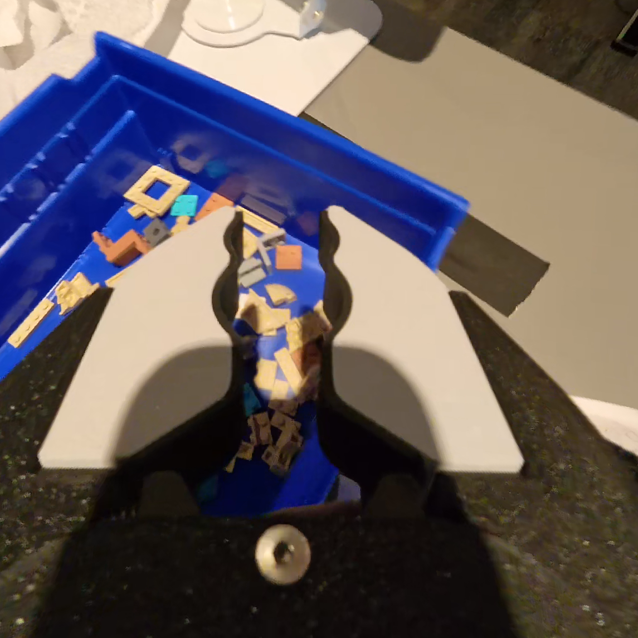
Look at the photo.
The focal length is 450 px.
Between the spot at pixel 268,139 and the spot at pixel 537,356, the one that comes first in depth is the spot at pixel 268,139.
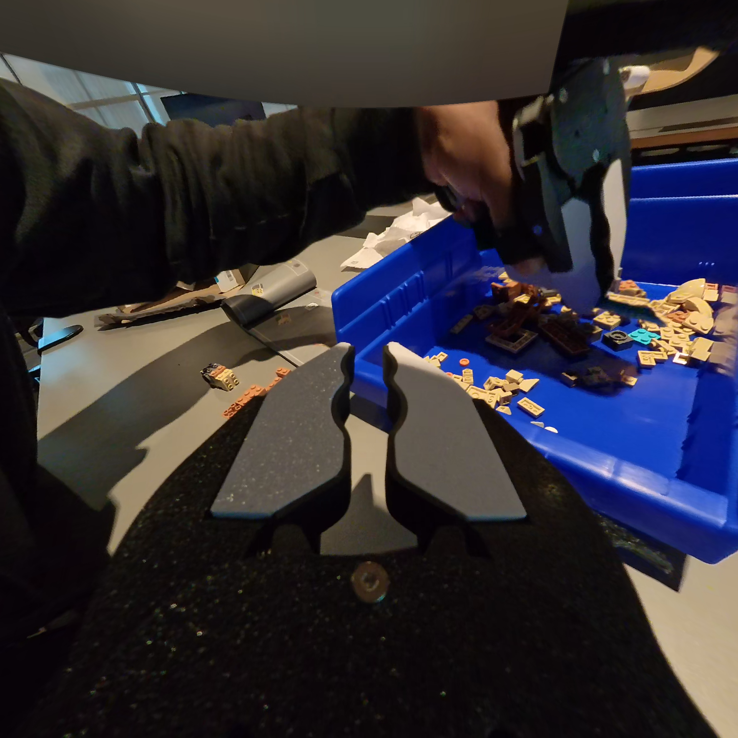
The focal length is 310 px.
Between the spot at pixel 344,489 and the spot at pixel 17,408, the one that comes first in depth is the spot at pixel 344,489.
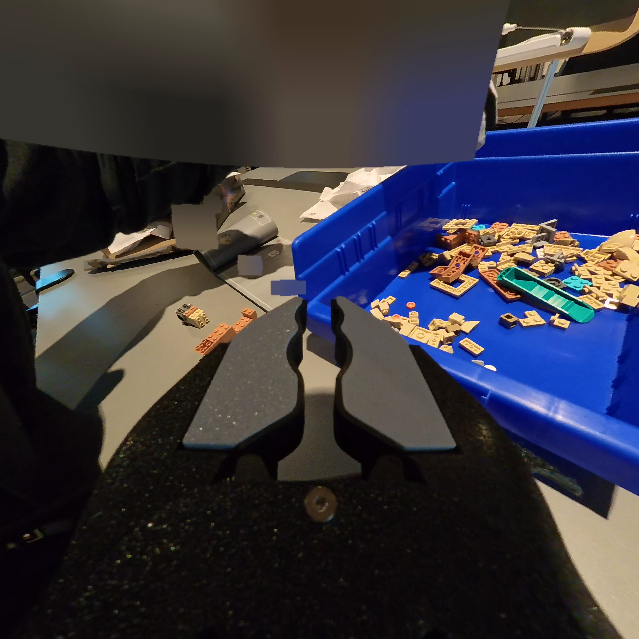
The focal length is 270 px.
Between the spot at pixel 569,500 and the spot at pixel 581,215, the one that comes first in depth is the spot at pixel 569,500.
